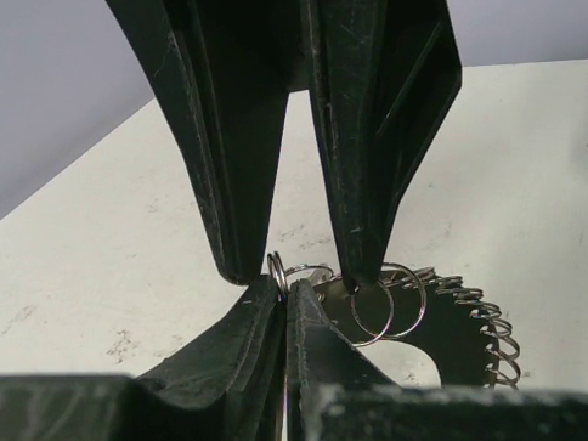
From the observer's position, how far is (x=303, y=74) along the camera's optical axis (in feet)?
0.60

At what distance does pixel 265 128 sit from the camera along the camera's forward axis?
170mm

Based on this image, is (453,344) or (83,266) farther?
(83,266)

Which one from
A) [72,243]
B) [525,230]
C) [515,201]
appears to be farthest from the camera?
[72,243]

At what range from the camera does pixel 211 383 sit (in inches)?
2.95

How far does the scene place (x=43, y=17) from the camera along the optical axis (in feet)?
2.54

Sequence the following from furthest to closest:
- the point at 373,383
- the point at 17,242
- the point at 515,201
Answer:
the point at 17,242 > the point at 515,201 > the point at 373,383

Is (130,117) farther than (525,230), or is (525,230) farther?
(130,117)

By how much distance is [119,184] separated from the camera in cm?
69.7

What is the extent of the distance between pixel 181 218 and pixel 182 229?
0.02 m

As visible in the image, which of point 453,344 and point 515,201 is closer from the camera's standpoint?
point 453,344

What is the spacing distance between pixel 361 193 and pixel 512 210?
358 millimetres

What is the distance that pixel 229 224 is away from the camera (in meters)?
0.15

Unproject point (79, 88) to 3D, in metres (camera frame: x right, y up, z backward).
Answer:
(-0.341, 0.210, -0.841)

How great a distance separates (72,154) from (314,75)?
2.600 feet

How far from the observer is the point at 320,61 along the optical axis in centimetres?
12.8

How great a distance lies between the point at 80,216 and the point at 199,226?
187 millimetres

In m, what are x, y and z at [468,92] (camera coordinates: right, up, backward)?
(0.212, 0.155, -0.637)

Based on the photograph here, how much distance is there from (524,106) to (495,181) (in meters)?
0.15

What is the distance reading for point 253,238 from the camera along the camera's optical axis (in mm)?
158

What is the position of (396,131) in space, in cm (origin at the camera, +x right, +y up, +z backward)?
(3.0, 2.6, -15.2)

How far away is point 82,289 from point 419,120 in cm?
45.4

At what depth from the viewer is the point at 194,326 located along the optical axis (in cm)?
44.0
